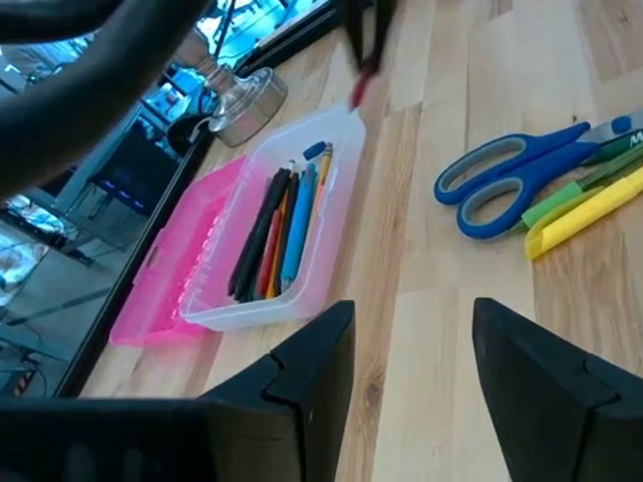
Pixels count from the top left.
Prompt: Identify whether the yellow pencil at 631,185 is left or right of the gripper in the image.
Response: Right.

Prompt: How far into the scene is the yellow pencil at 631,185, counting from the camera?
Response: 21.8 cm.

